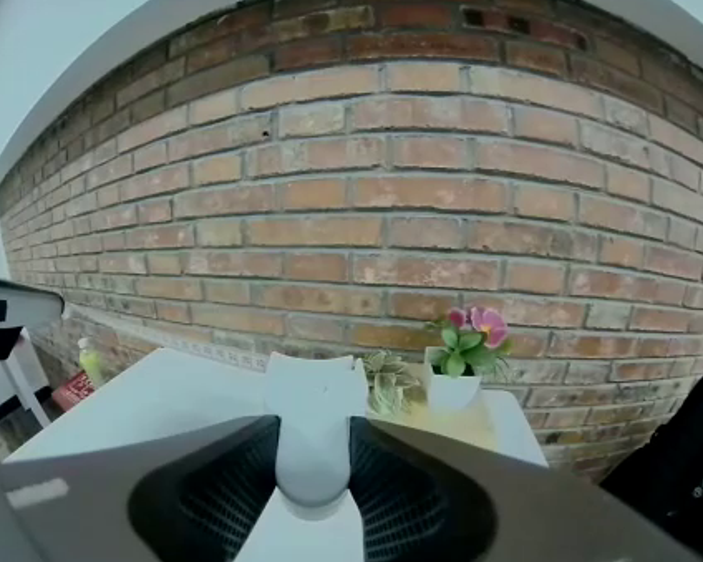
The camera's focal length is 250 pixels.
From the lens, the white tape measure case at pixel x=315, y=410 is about 100 millimeters away.
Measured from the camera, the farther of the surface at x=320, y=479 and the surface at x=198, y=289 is the surface at x=198, y=289.
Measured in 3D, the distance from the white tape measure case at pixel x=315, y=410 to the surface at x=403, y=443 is 43 millimeters.
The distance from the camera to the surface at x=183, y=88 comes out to 356 millimeters.
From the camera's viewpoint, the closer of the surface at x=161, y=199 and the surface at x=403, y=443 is the surface at x=403, y=443.
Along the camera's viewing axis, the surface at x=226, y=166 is 390 millimeters out.
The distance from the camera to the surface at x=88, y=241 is 491 millimeters.
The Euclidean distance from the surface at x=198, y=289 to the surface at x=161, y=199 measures 206 millimeters.
